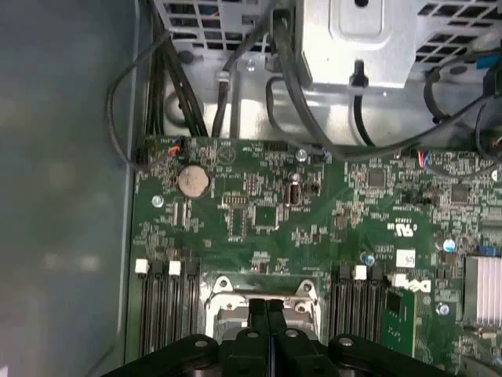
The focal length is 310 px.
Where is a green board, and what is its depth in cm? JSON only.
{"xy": [272, 221], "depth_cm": 20.8}
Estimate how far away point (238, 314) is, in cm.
19.4
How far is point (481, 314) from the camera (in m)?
0.199
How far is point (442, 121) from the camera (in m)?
0.201
